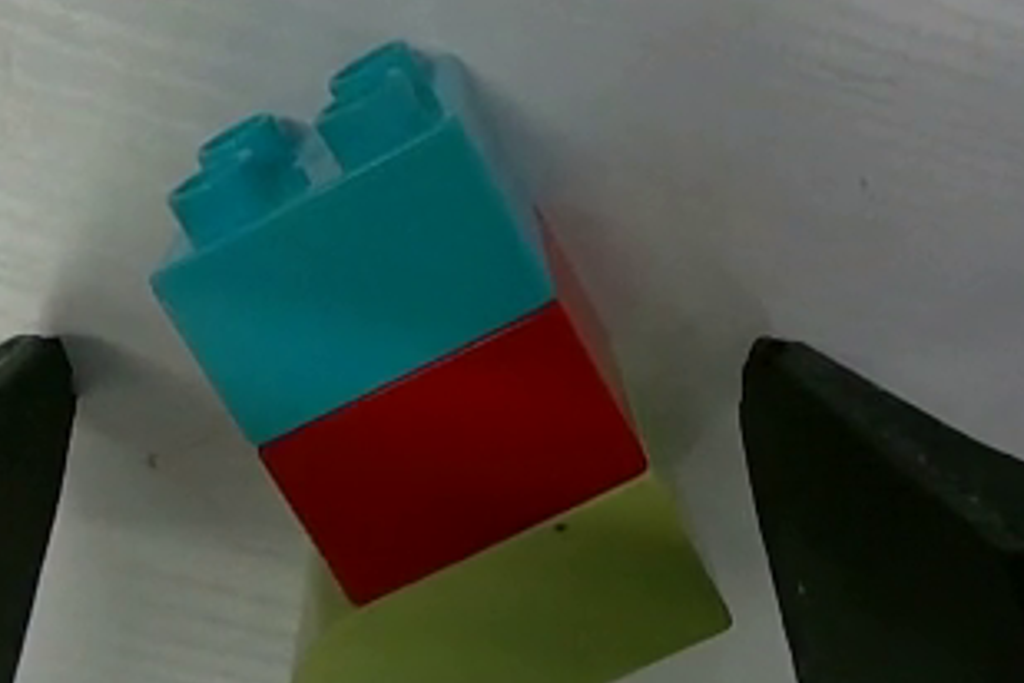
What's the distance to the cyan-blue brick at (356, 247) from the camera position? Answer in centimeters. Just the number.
11.4

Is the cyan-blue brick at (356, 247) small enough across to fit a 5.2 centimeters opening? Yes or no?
yes

